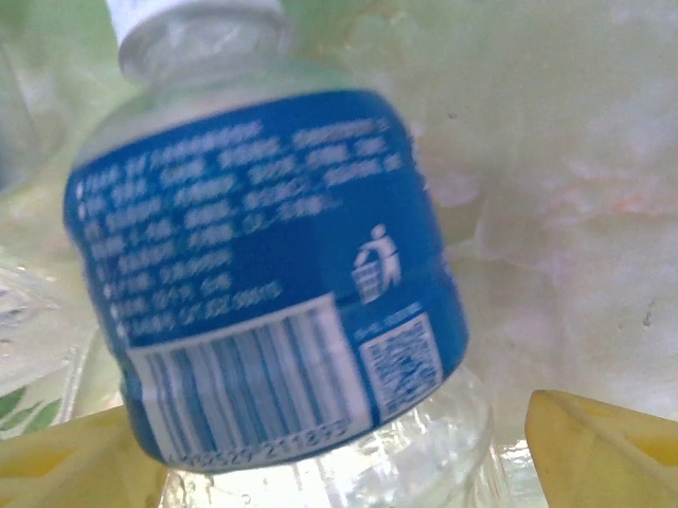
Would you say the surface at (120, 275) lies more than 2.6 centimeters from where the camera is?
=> Yes
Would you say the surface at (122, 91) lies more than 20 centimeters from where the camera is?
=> No
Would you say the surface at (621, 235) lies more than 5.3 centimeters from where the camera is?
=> Yes
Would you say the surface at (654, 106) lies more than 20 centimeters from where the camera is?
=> No
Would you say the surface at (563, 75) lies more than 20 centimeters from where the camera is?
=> No
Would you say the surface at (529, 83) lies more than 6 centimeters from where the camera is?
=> Yes
